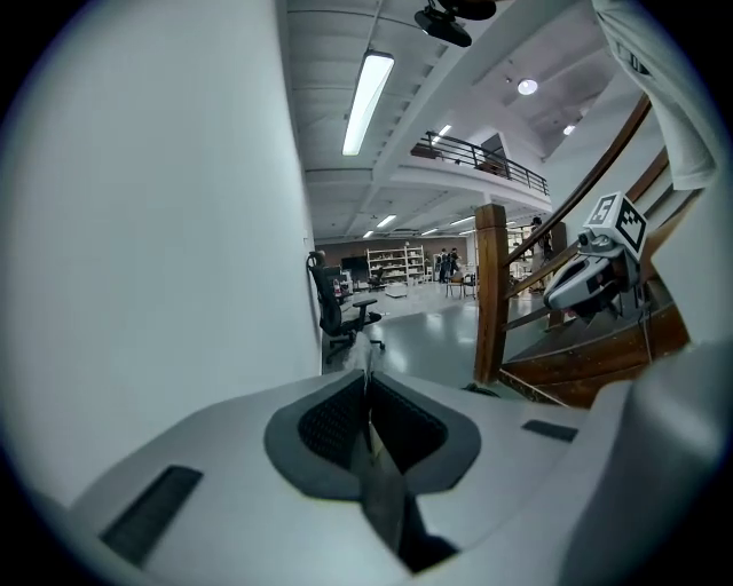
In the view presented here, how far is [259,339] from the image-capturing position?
1.273 feet

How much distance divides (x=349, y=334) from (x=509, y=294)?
1514 millimetres

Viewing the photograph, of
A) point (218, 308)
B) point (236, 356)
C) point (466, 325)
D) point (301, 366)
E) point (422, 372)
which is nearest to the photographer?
point (218, 308)

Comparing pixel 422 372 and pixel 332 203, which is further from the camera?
pixel 332 203

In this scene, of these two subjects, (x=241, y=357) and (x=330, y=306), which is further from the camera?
(x=330, y=306)

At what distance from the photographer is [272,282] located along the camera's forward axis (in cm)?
54.6

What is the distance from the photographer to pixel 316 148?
1.780 m

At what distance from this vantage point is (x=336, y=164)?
2.258 meters

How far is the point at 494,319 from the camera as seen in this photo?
956 mm

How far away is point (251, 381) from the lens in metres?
0.300

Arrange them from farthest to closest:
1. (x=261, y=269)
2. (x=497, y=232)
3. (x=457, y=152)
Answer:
1. (x=457, y=152)
2. (x=497, y=232)
3. (x=261, y=269)

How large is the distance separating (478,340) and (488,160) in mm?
4901

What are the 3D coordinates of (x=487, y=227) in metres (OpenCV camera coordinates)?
(0.768, -0.391, 0.922)

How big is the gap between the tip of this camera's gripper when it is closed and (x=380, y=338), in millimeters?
2205

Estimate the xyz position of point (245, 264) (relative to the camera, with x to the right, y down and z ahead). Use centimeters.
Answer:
(-28.6, -5.7, 36.0)

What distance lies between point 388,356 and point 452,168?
349.6 cm

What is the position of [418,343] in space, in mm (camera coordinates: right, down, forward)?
(631, 661, 1955)

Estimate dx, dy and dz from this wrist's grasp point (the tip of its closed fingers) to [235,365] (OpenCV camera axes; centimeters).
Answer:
(-25.0, 9.0, 14.8)

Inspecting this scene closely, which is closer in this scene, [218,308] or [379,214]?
[218,308]

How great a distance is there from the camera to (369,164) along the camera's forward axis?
2.369 m

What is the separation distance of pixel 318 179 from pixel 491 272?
2.671 metres

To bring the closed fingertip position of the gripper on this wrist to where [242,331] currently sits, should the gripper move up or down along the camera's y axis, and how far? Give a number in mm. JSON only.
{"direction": "down", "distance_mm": 36}

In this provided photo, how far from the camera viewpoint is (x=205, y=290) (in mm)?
206

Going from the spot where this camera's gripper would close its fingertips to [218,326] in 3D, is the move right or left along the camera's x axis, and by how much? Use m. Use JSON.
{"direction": "left", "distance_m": 0.251}

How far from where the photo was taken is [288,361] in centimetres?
58.0

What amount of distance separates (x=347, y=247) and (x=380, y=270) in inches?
52.48

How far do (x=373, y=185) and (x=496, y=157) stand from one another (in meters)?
3.848
